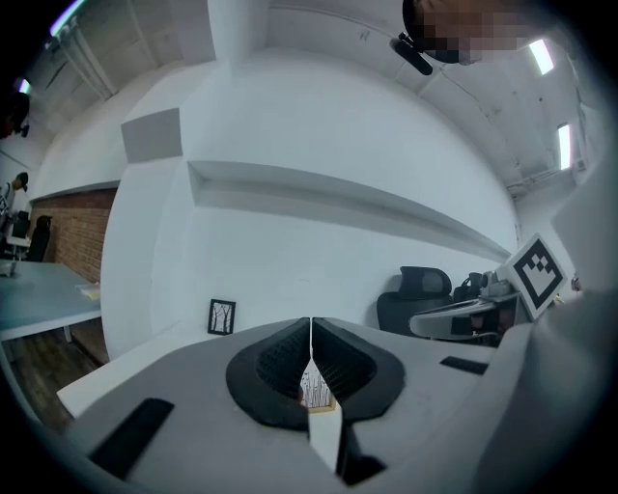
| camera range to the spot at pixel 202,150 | 0.474 metres |
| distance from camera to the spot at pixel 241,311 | 0.580 metres |
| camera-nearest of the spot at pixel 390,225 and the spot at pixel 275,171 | The spot at pixel 275,171 |
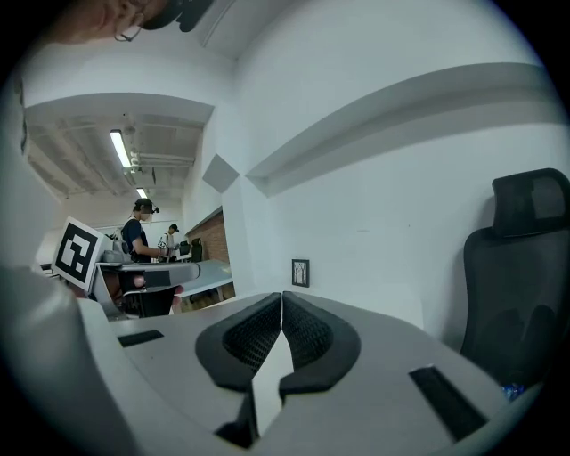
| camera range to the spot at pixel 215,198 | 1.413 metres |
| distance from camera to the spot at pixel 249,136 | 0.751 metres |
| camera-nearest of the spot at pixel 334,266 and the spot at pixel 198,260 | The spot at pixel 334,266 |
